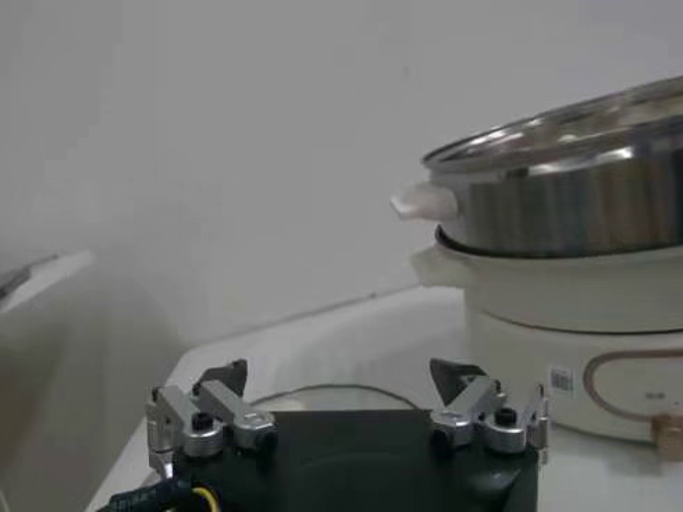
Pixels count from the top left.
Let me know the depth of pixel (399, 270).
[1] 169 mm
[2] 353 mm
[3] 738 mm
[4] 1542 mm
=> 3
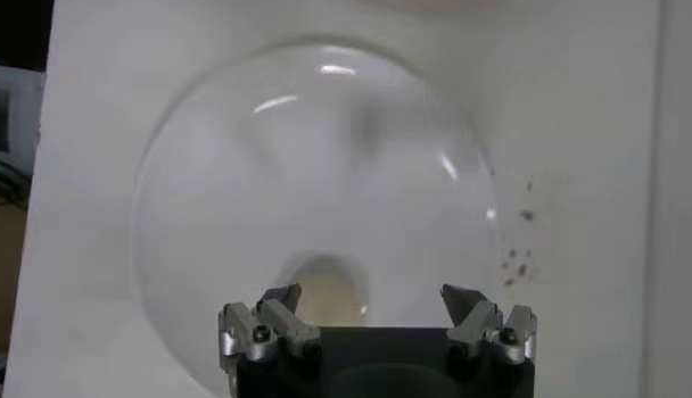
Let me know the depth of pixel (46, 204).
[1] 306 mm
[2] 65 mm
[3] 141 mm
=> 1
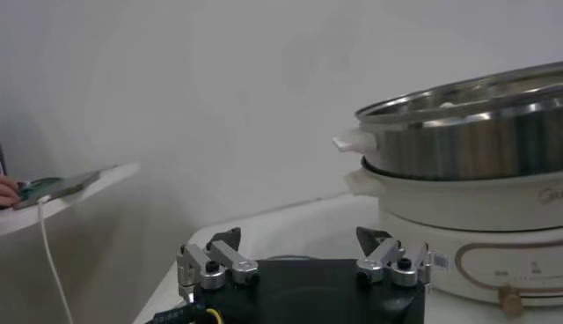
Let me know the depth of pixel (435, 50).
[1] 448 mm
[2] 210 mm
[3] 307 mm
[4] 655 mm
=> 4
